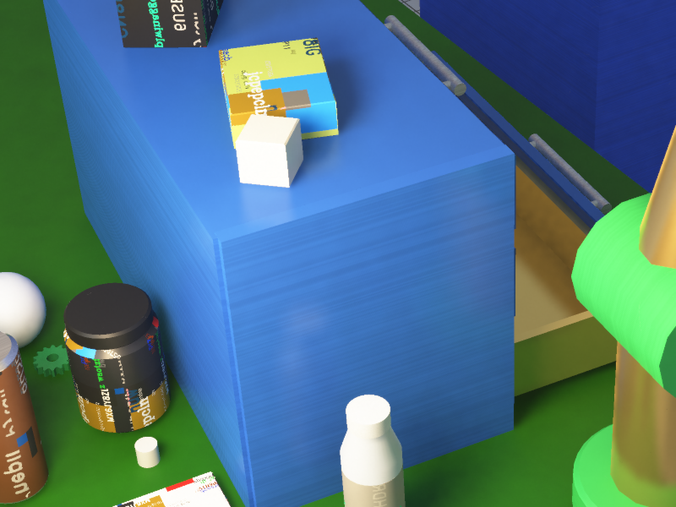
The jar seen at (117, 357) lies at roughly 119.5 centimeters from the camera.
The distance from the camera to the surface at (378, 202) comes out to 104.4 centimeters.
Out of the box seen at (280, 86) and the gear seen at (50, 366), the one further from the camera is the gear.
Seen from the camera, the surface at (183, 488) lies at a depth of 117.8 centimeters.
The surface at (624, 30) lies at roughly 240.0 centimeters from the camera.
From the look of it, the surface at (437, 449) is 119.8 centimeters from the camera.
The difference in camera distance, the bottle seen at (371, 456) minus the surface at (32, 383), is -23.6 centimeters.
